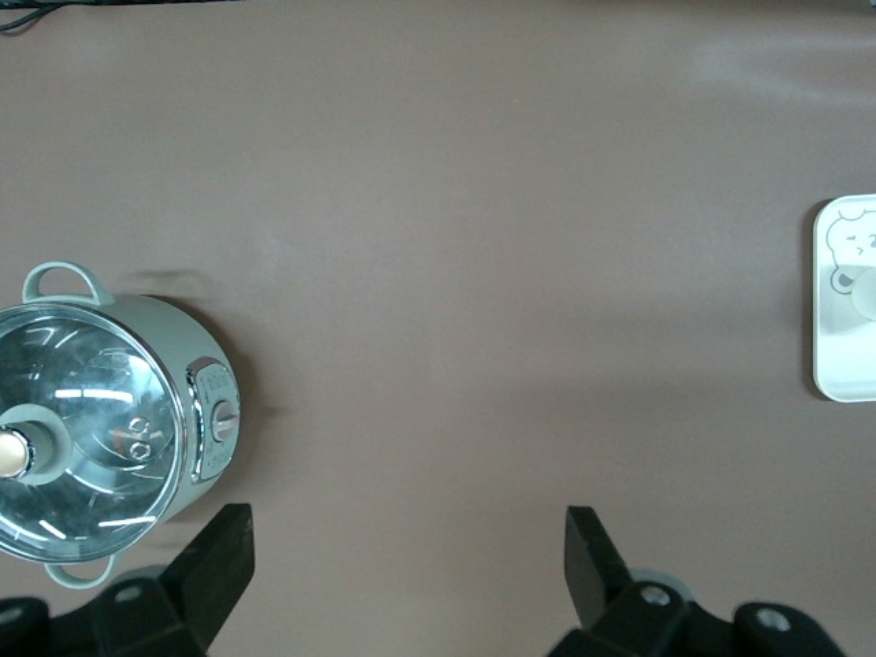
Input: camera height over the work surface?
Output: 0.59 metres
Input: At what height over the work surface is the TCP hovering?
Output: 0.43 metres
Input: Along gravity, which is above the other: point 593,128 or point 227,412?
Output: point 227,412
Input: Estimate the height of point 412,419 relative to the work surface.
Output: 0.00 metres
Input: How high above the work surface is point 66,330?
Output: 0.09 metres
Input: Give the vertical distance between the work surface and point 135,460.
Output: 0.07 metres
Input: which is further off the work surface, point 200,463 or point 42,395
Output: point 200,463
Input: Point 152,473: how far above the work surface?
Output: 0.07 metres
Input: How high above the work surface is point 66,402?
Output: 0.07 metres
